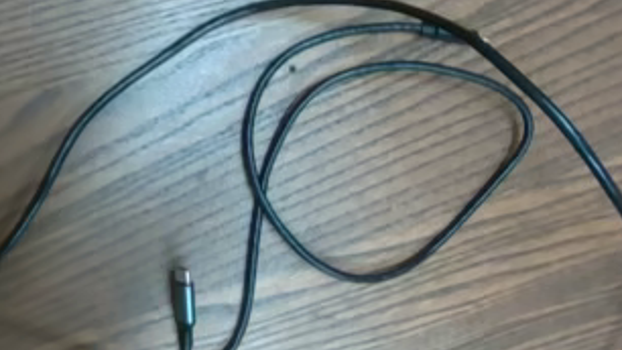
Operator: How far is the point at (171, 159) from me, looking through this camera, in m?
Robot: 0.322
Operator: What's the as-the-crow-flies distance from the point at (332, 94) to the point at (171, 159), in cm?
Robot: 8.8
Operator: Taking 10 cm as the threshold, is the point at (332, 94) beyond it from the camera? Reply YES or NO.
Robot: YES
